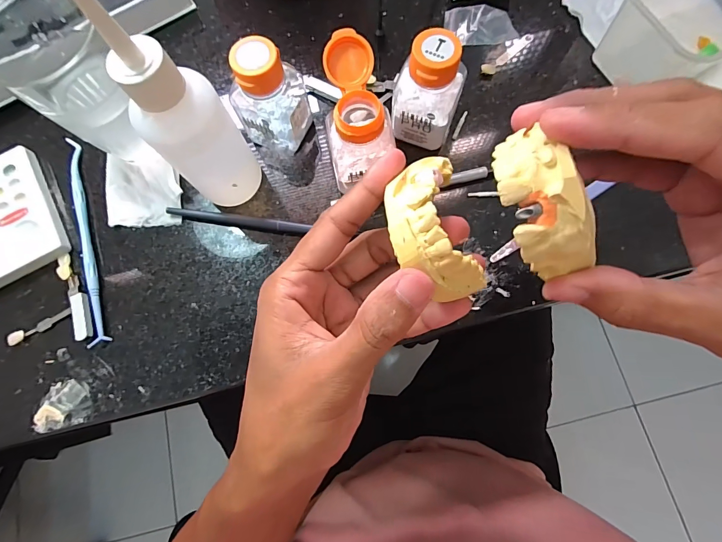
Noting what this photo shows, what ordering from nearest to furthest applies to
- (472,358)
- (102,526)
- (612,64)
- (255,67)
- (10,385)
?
(255,67) → (10,385) → (612,64) → (472,358) → (102,526)

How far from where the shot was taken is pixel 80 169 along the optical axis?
279mm

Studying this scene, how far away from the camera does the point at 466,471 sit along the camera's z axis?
1.246 ft

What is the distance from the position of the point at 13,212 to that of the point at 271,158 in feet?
0.621

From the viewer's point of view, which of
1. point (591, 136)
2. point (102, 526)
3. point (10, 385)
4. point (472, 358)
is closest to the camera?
point (591, 136)

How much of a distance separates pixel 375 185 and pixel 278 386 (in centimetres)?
9.7

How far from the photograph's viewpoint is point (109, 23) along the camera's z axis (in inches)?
5.62

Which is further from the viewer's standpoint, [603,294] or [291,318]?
[291,318]

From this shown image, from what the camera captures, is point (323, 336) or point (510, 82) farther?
point (510, 82)

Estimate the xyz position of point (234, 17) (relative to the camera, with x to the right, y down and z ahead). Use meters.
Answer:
(-0.108, -0.217, 0.306)

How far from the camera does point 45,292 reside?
254 mm

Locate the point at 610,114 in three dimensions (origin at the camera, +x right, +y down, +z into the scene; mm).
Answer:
(75, -47, 107)

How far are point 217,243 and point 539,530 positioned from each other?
337mm

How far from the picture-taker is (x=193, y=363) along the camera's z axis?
241 mm

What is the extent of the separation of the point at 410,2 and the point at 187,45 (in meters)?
0.193

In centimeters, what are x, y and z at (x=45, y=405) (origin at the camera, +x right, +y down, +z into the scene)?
(-21.0, 8.9, 23.8)

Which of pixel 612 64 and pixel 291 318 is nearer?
pixel 291 318

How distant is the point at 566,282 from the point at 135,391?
0.856 feet

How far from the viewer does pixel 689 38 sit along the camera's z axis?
0.923ft

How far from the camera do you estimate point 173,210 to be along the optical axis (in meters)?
0.264

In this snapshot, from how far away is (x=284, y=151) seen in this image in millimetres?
277

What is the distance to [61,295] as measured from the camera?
0.253m

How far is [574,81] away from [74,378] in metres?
0.427
